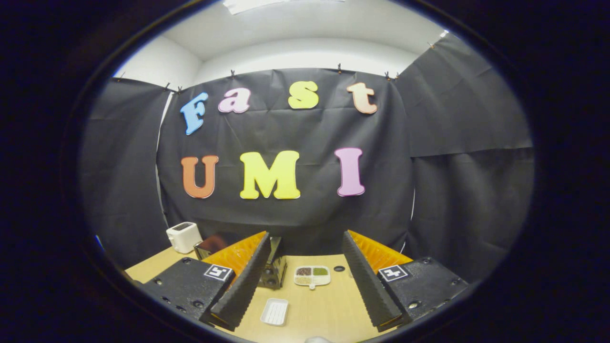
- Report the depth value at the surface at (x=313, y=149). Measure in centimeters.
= 85.9
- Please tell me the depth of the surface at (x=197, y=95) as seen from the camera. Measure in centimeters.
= 79.1
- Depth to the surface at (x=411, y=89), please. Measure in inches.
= 27.0
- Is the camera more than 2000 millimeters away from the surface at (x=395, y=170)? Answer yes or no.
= No
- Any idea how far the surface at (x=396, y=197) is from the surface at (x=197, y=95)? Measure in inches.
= 65.6
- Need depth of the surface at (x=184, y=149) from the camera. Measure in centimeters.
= 79.4
